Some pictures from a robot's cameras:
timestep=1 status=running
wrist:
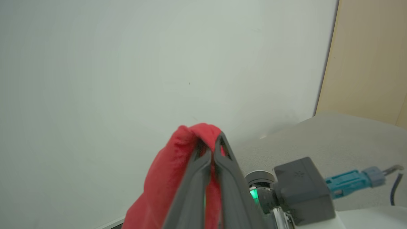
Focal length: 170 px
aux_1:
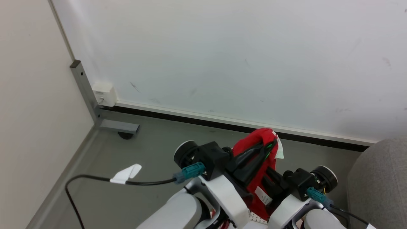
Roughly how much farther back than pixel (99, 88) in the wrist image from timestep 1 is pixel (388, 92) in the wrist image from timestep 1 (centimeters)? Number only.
31.1
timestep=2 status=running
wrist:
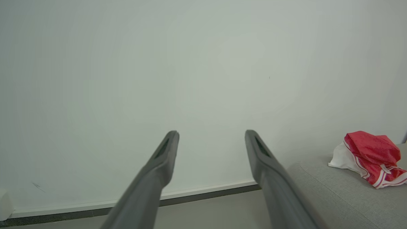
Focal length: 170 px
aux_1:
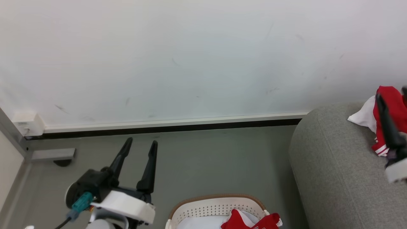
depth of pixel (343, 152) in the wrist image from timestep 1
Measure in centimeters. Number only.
58.5
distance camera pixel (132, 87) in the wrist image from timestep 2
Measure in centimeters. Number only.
57.0
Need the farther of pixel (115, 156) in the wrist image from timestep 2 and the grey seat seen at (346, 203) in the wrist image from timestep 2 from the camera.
pixel (115, 156) in the wrist image from timestep 2
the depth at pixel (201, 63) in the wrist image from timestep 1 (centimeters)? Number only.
73.8
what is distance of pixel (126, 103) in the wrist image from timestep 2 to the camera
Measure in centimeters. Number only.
58.0
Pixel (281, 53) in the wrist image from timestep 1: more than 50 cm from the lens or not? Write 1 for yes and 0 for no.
1
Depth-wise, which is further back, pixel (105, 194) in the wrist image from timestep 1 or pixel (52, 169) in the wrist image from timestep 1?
pixel (105, 194) in the wrist image from timestep 1
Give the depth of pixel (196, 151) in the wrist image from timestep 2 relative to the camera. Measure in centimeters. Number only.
71.5
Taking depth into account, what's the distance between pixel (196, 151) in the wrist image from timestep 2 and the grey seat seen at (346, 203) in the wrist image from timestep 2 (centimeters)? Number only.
52.2
